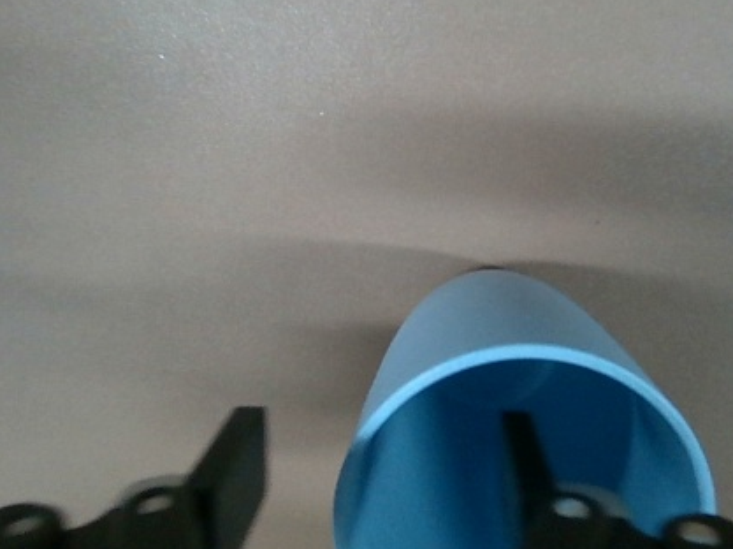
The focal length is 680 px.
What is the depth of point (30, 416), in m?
0.255
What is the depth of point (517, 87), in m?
0.227
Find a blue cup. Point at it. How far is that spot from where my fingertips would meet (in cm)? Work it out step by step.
Where the fingertips would meet: at (381, 469), depth ≈ 16.4 cm
Blue cup: at (494, 344), depth ≈ 14.1 cm
Forward = object depth - fingertip depth = 14.1 - 16.4 = -2.3 cm
Right of the fingertips ≈ 2.5 cm
Down from the fingertips ≈ -3.5 cm
Distance = sqrt(forward^2 + right^2 + down^2) = sqrt((-2.3)^2 + 2.5^2 + (-3.5)^2) = 4.9 cm
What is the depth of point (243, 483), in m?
0.144
